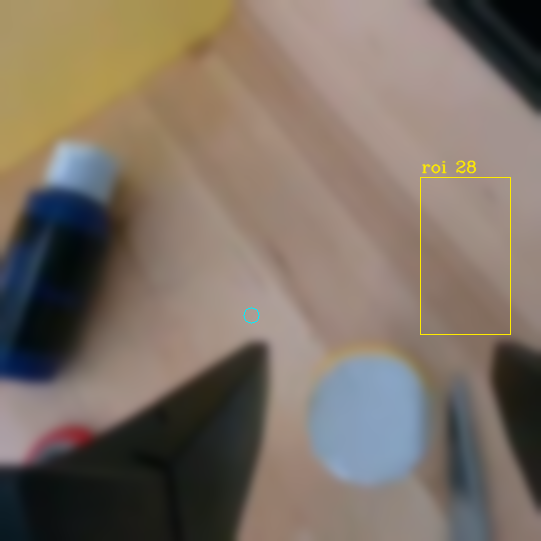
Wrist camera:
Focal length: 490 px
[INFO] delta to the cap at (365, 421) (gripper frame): 5 mm to the left, 8 mm down, 12 mm back
